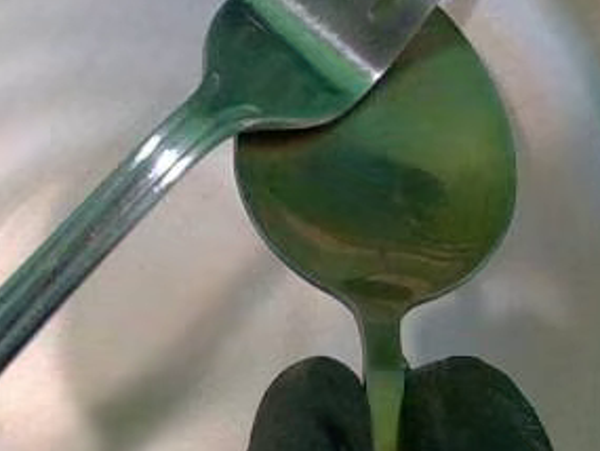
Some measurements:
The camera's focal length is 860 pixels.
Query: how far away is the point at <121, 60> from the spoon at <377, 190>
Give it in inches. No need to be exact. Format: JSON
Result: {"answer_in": 2}
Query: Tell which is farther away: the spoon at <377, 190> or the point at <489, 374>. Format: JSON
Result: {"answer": "spoon at <377, 190>"}
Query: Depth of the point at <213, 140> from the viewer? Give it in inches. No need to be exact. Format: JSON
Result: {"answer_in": 5}
